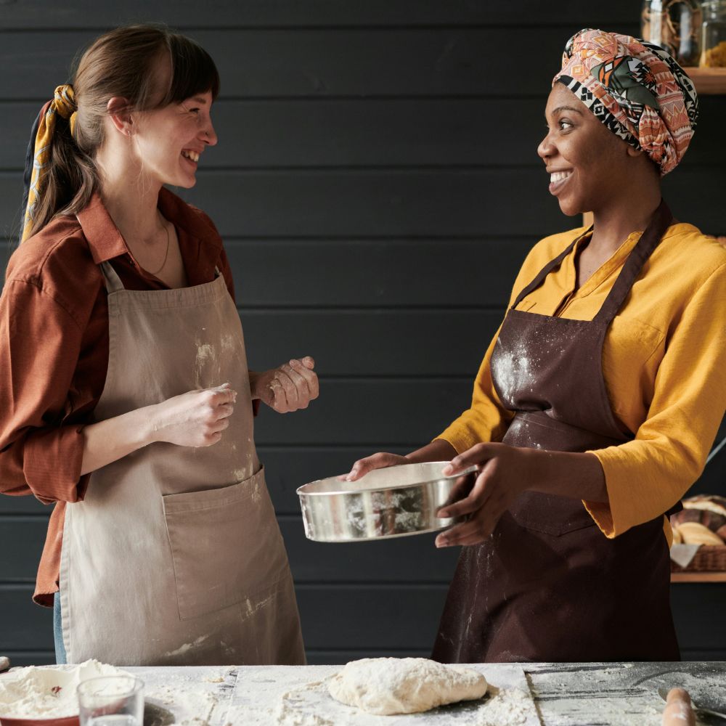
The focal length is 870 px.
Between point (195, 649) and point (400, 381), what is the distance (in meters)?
1.38

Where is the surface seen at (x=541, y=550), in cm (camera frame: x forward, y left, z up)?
(163, -33, -35)

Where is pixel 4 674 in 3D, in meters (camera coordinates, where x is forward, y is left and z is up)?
(1.40, 0.57, -0.50)

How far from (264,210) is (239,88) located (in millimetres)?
392

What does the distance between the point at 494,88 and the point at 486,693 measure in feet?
6.54

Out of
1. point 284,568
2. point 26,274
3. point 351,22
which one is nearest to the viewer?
point 26,274

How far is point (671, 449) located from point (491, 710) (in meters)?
0.52

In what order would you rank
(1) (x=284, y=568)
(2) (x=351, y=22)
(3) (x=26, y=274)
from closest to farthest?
(3) (x=26, y=274) → (1) (x=284, y=568) → (2) (x=351, y=22)

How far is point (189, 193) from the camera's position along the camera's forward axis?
279 centimetres

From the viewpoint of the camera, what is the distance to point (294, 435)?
112 inches

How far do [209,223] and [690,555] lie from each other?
5.36 ft

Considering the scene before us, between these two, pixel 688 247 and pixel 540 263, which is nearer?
pixel 688 247

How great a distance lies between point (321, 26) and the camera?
108 inches

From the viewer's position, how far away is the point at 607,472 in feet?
4.61

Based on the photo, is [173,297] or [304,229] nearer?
[173,297]

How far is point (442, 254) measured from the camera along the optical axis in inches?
110

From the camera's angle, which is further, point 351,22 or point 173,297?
point 351,22

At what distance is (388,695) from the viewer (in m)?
1.26

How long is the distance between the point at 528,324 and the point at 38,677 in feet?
3.55

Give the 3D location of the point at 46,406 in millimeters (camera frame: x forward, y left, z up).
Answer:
(1455, 530, -72)

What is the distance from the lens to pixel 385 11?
273cm

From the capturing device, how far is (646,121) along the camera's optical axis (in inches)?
62.4

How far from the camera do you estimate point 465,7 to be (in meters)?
2.72
